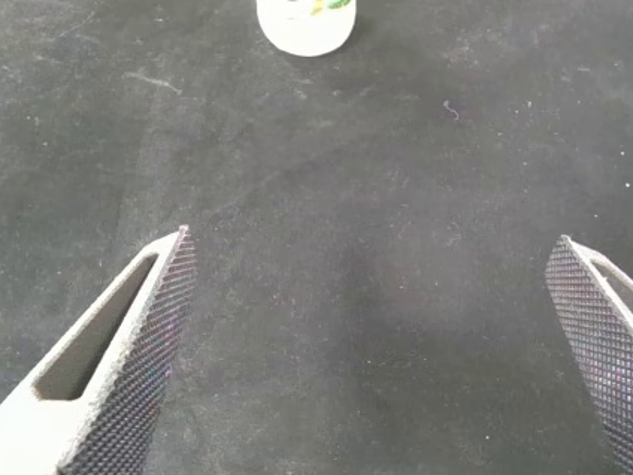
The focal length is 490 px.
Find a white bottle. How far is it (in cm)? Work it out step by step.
Pixel: (306, 24)
Edges: (262, 28), (353, 28)
Apparent span = 353 - 262 = 91 px
Physical span ≈ 4.7 cm
Distance = focal length · physical span / apparent span = 490 · 4.7 / 91 = 25.3 cm
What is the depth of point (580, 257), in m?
0.118
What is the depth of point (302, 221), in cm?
21.7
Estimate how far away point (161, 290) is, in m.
0.111
